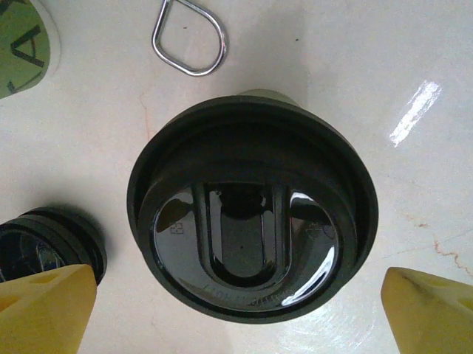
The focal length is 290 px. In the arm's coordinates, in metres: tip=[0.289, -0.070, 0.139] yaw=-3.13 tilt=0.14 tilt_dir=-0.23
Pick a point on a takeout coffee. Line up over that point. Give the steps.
Takeout coffee: pixel (251, 214)
Spot straight below the gripper: (240, 274)
Gap right in the picture ≈ 0.003 m
Gap up in the picture ≈ 0.024 m
Picture right, in the arm's axes = (cos(yaw), sin(yaw)) = (cos(-3.13), sin(-3.13)) = (-1.000, -0.012)
Picture up, in the arm's axes = (-sin(yaw), cos(yaw)) = (0.012, -1.000)
Move = gap right × picture right + gap up × picture up = 0.003 × (-1.000, -0.012) + 0.024 × (0.012, -1.000) = (-0.003, -0.024) m
Target = tip + move = (0.289, -0.070) + (-0.003, -0.024) = (0.286, -0.094) m
Distance to move = √((-0.003)² + (-0.024)²) = 0.024 m
Lined up before the move (within 0.02 m)? 0.024 ≥ 0.02, so no
